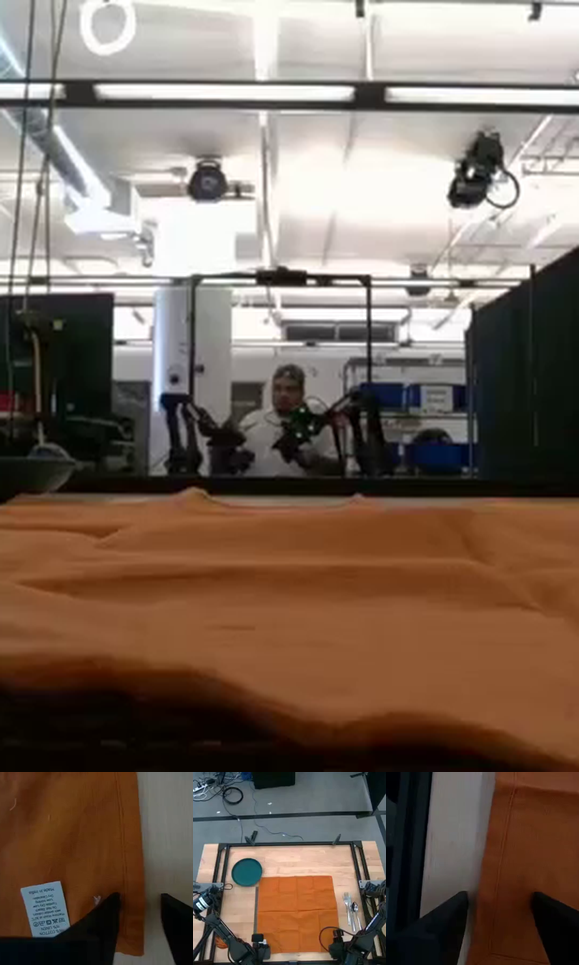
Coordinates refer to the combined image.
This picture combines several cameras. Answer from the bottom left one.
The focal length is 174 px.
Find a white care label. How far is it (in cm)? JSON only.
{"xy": [45, 908], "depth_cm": 10.3}
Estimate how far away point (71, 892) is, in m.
0.10
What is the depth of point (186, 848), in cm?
10.5
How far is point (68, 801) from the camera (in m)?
0.10
